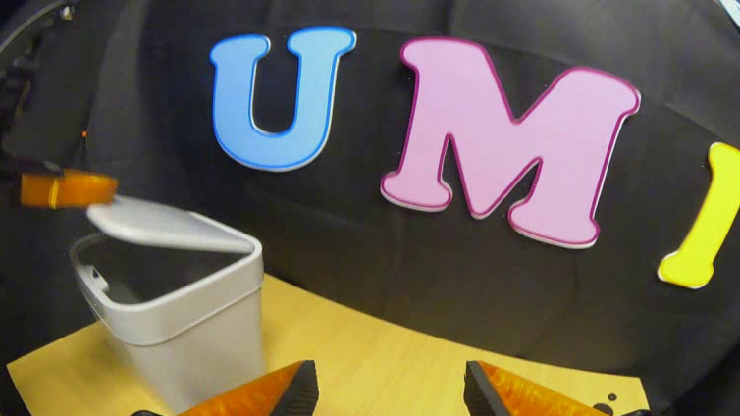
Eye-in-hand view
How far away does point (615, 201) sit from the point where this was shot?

37.5 cm

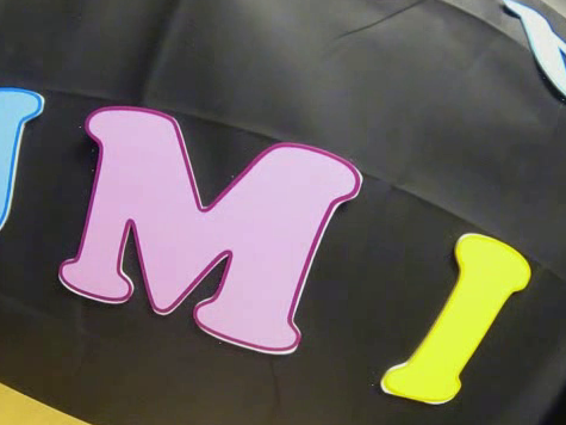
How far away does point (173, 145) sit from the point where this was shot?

46.2 cm

